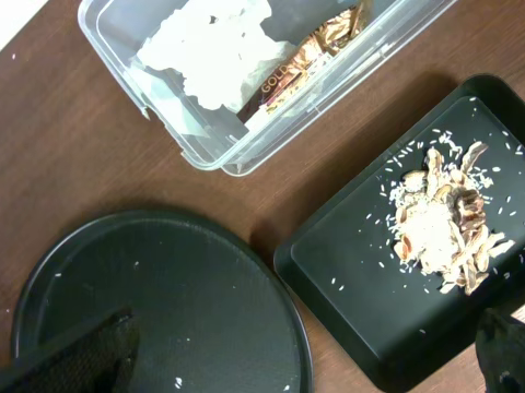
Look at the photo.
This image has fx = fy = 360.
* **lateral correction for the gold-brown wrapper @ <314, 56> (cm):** right by 0.7
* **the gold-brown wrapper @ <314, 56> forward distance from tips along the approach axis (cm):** 29.2
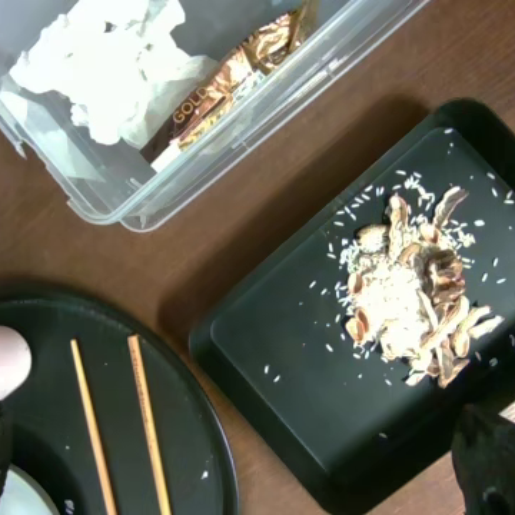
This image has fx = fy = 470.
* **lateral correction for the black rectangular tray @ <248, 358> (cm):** right by 1.4
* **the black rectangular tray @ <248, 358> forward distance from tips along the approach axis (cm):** 23.8
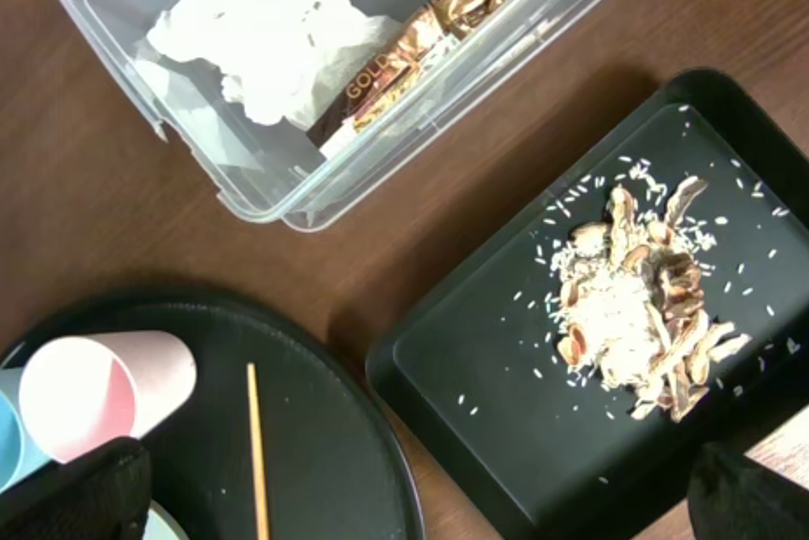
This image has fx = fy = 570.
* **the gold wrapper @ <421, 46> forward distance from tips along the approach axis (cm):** 28.8
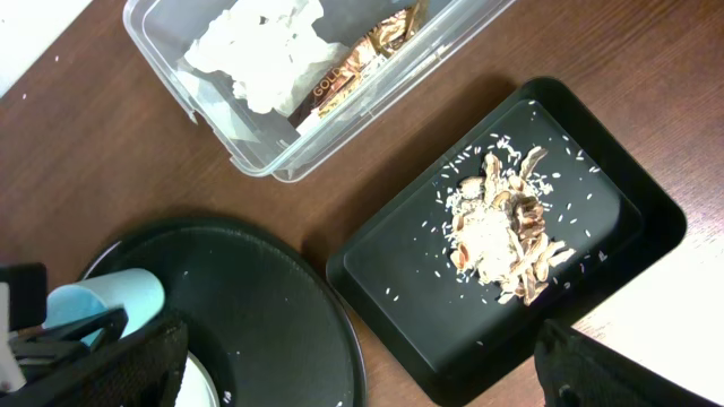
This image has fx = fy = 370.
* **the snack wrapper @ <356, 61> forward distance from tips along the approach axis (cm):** 28.7
